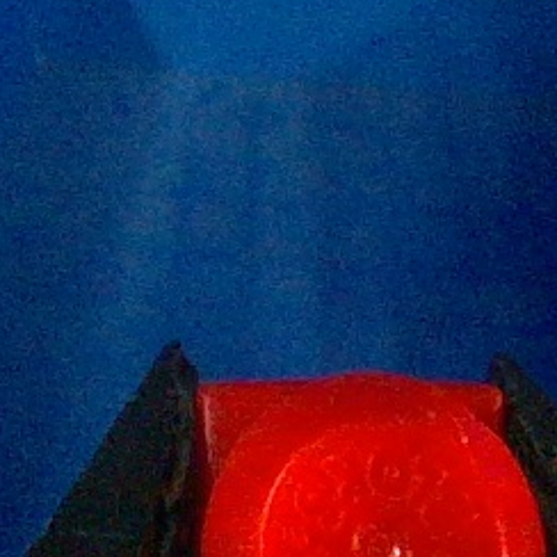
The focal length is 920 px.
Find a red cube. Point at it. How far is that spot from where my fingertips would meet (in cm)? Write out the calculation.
Where the fingertips would meet: at (334, 374), depth ≈ 10.1 cm
Red cube: at (368, 526), depth ≈ 7.0 cm
Ahead = object depth - fingertip depth = 7.0 - 10.1 = -3.1 cm
Right of the fingertips ≈ 0.0 cm
Down from the fingertips ≈ 0.5 cm
Straight-line distance = √(ahead² + right² + down²) = √((-3.1)² + 0.0² + 0.5²) = 3.1 cm
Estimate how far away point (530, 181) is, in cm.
44.8
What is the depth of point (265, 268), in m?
0.397
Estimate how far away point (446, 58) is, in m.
0.492
